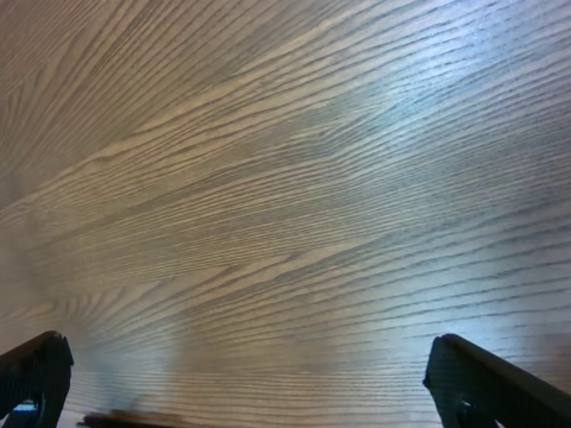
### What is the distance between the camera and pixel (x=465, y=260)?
Pixel (x=465, y=260) sits about 0.284 m away.

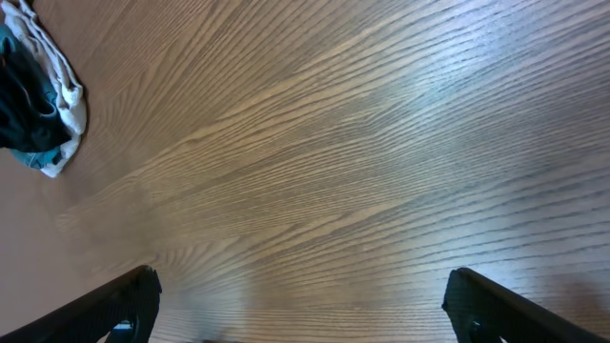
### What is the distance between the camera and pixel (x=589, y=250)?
Pixel (x=589, y=250) sits about 0.236 m away.

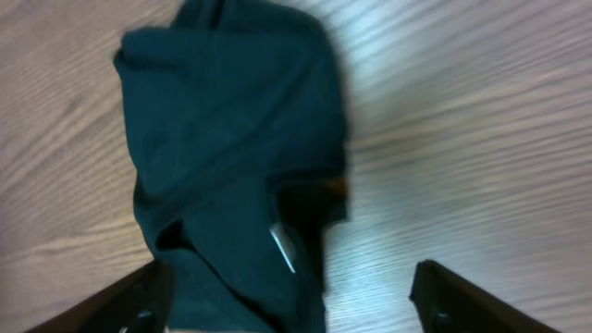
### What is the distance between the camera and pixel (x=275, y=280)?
Pixel (x=275, y=280) sits about 0.248 m away.

